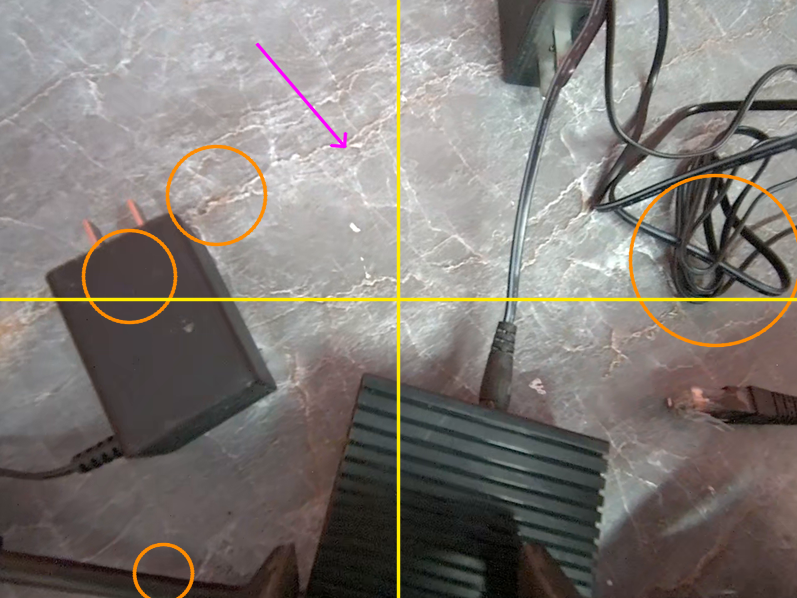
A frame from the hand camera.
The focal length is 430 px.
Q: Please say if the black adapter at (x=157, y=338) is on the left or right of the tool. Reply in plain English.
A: For alignment with the black adapter at (x=157, y=338), the direction of travel is left.
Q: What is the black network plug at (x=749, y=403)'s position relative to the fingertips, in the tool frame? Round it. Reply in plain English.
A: The arm brings its fingertips to the black network plug at (x=749, y=403) by translating the gripper 4 in to the right, 0 in up and 2 in forward.
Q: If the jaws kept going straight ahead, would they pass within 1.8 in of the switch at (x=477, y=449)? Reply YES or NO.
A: YES
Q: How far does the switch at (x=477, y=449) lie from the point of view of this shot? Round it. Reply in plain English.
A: The distance from the camera to the switch at (x=477, y=449) is 4 in.
